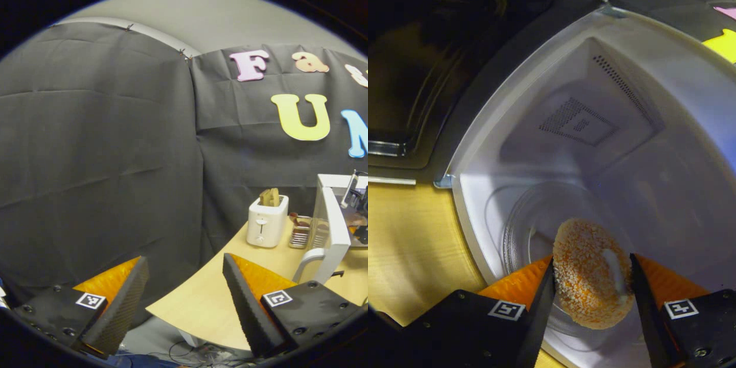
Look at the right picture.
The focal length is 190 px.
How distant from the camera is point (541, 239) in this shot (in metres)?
0.19

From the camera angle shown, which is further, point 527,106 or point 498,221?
point 498,221

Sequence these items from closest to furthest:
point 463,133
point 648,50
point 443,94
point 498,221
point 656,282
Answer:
point 648,50
point 656,282
point 443,94
point 463,133
point 498,221

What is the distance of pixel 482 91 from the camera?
11.2 centimetres

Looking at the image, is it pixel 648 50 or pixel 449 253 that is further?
pixel 449 253

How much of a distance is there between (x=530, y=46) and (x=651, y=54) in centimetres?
7.4

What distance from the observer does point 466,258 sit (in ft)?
0.54

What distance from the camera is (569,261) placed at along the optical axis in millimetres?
113

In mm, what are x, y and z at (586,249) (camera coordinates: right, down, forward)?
(21, 49, 115)

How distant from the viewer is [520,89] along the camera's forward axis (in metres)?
0.12

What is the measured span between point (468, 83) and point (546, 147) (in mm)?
117

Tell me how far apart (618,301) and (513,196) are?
5.95 inches

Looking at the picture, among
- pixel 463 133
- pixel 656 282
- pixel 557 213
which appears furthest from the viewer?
pixel 557 213

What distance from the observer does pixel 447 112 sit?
0.12m

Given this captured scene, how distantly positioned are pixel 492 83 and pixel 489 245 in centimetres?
14.3

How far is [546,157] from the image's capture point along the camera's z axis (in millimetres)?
218

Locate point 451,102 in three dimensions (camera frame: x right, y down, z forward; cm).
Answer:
(-7.7, -6.5, 11.2)

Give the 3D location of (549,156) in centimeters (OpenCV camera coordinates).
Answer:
(-0.3, -3.6, 21.9)

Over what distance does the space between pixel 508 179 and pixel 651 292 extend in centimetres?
17.9

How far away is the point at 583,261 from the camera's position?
4.37 inches

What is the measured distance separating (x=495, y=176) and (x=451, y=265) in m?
0.12

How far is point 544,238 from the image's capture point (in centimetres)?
19.5
